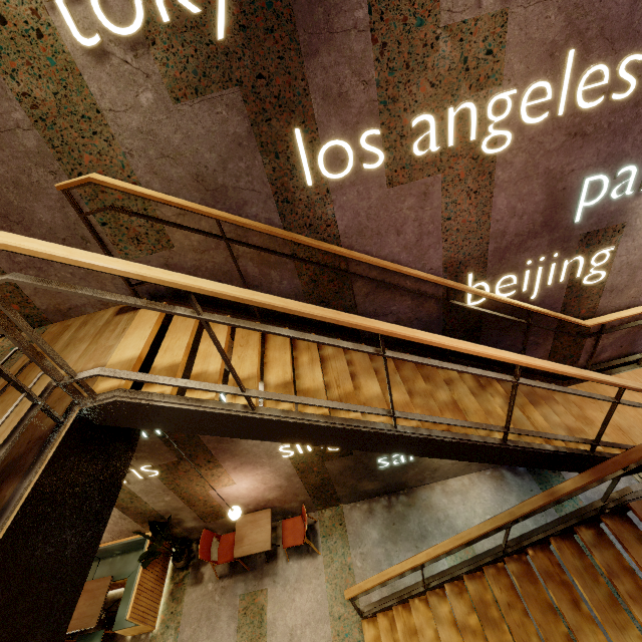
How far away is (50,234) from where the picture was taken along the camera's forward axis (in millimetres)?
2752

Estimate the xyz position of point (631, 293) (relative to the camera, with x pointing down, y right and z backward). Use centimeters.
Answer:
(-34, 386, -399)

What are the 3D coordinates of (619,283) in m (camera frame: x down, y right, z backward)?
(-0.45, 3.60, -3.87)

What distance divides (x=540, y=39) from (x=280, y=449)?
5286 mm

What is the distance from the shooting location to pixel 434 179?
2893 mm

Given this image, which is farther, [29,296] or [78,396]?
[29,296]

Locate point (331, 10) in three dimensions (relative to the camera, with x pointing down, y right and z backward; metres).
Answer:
(-2.10, 0.07, -2.17)

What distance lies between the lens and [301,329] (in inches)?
135

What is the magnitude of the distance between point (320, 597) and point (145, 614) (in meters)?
2.85

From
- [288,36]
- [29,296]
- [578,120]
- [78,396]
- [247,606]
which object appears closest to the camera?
[78,396]

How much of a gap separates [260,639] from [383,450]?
460cm

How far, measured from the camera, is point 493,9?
2271 mm

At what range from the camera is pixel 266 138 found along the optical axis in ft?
8.36

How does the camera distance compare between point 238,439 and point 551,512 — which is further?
point 551,512

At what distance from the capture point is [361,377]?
3246 millimetres

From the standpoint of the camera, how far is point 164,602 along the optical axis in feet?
18.5

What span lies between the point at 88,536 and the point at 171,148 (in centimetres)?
269

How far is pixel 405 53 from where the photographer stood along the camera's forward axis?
7.72 ft

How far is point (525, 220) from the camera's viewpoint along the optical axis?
324 centimetres

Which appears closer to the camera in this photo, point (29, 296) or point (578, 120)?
point (578, 120)

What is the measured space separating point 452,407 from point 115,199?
3.65m

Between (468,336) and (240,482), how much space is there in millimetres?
4225

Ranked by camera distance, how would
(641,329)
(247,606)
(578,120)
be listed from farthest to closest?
(247,606), (641,329), (578,120)
